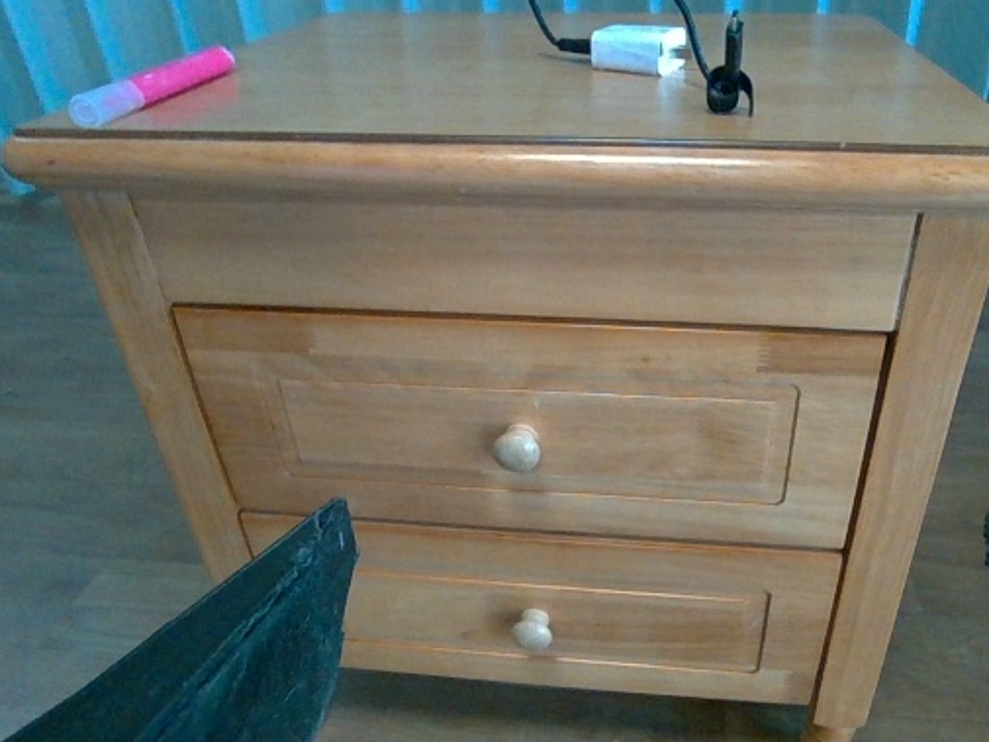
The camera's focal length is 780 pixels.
**If this photo were mirrored horizontally, which would appear on the right, the pink marker seen at <118, 98> or the round knob seen at <519, 451>?
[A] the pink marker
[B] the round knob**
A

**Scanning this photo from bottom to top, which of the pink marker seen at <118, 98> or the round knob seen at <519, 451> do you reach last?
[A] the round knob
[B] the pink marker**
B

**If you edit the photo so the pink marker seen at <118, 98> and the round knob seen at <519, 451> trade places, would the pink marker seen at <118, 98> then be on the right or left of the round knob seen at <519, 451>?
[A] left
[B] right**
B

**Using the usual image convention with the origin at the top-left corner, which has a smaller row index: the pink marker seen at <118, 98> or the round knob seen at <519, 451>?
[A] the round knob
[B] the pink marker**
B

